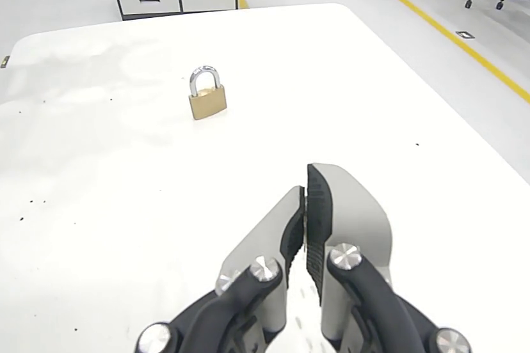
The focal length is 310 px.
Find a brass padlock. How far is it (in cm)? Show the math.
Position in the image: (205, 102)
Edges: (190, 95), (223, 87)
Size in the image = sqrt((223 - 190)^2 + (95 - 87)^2) = 34 px
True size ≈ 4.0 cm
Depth = focal length * true size / size in the image = 310 * 4.0 / 34 = 36.5 cm
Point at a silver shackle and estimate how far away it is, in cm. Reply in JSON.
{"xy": [201, 70], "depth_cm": 35.8}
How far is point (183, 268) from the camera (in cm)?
25.7
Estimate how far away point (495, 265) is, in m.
0.274
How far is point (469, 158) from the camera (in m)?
0.360
